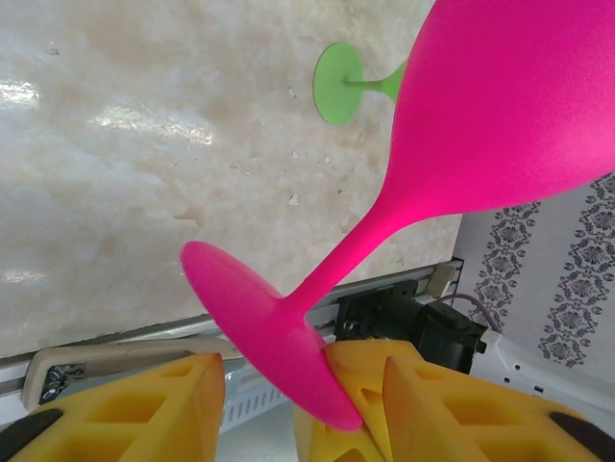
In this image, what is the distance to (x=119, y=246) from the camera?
253mm

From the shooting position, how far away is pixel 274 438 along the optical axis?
455mm

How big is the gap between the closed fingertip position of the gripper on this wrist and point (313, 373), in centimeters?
0.5

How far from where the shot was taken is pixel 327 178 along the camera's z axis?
1.282 ft

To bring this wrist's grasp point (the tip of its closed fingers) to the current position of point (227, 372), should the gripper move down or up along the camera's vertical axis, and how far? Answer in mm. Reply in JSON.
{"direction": "down", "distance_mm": 73}

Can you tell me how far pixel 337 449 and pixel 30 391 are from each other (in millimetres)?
212

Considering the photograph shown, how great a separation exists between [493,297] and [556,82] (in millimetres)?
737

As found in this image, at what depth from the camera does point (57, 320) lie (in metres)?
0.24

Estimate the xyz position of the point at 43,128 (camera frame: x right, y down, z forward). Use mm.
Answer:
(-141, -58, 205)

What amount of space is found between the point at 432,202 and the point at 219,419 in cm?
8.2

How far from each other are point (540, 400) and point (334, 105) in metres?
0.34

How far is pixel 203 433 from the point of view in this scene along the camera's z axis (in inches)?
3.01

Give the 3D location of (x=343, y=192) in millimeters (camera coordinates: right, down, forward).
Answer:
(47, -46, 417)

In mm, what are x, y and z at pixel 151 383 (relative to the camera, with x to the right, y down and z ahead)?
(-29, 29, 73)

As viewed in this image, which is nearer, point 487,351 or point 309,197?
point 309,197

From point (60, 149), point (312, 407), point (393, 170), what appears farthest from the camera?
point (60, 149)

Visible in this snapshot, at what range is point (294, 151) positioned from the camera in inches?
13.69

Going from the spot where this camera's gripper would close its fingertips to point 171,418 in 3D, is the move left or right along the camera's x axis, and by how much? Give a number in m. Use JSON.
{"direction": "left", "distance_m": 0.022}

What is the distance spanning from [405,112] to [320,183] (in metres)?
0.28

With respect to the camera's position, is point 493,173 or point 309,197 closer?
point 493,173

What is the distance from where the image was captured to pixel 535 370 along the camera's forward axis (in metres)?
0.40

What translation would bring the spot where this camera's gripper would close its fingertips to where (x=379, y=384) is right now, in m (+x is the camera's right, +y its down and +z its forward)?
(0.021, 0.008, 0.012)

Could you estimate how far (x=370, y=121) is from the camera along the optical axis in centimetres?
42.0

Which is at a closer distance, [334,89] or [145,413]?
[145,413]

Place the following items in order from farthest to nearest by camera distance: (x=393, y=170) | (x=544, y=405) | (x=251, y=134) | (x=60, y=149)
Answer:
(x=251, y=134), (x=60, y=149), (x=393, y=170), (x=544, y=405)

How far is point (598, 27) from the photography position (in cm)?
8.2

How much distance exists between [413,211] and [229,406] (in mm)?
330
